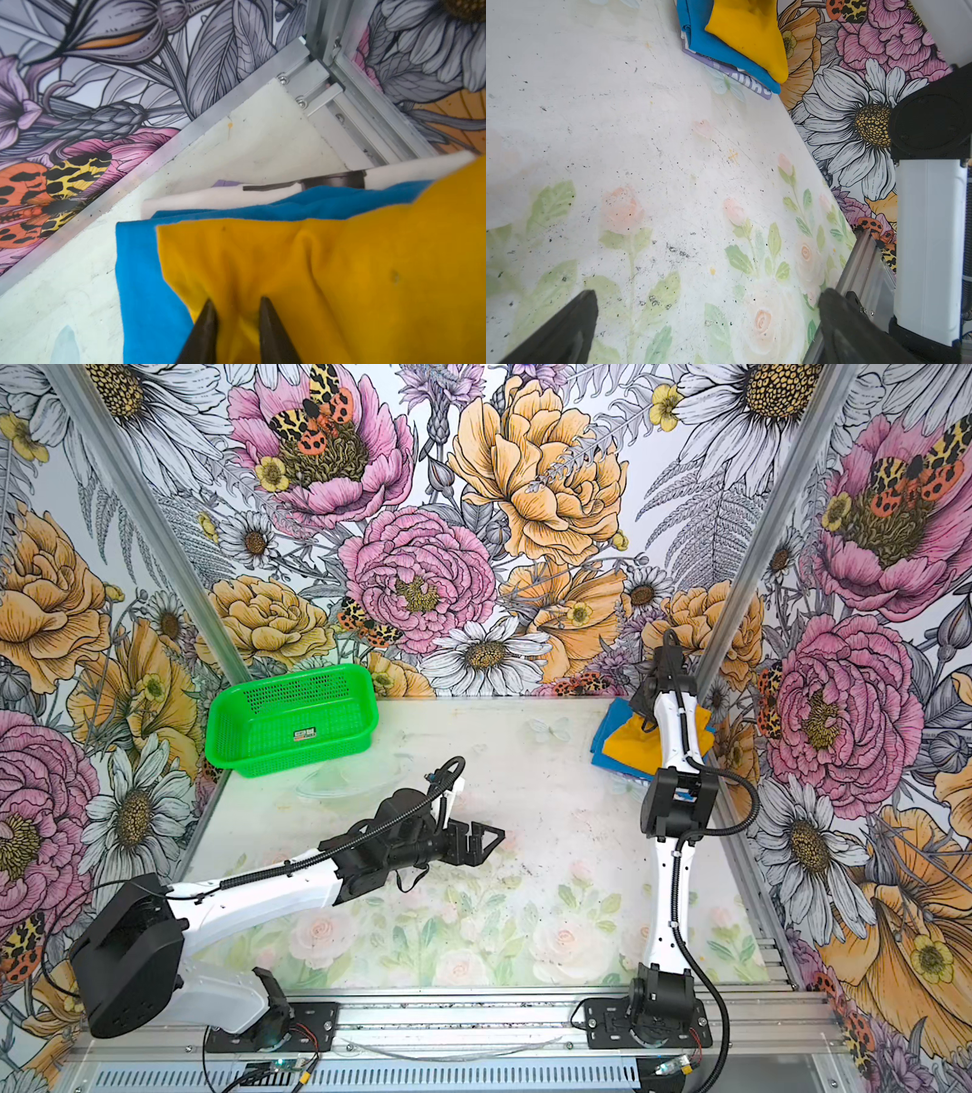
Input: depth from camera for the folded bright blue t-shirt located at <698, 34>
Output: ~15 inches.
Input: Starting from the current fingertip position, how should the arm move in the gripper frame to reach the mustard-yellow t-shirt located at <747, 28>?
Output: 3 inches right / 5 inches up / 15 inches forward.
Input: Could you tell me the side and height adjustment to line the gripper up with the folded bright blue t-shirt located at <698, 34>?
Output: 1 inch left / 4 inches up.
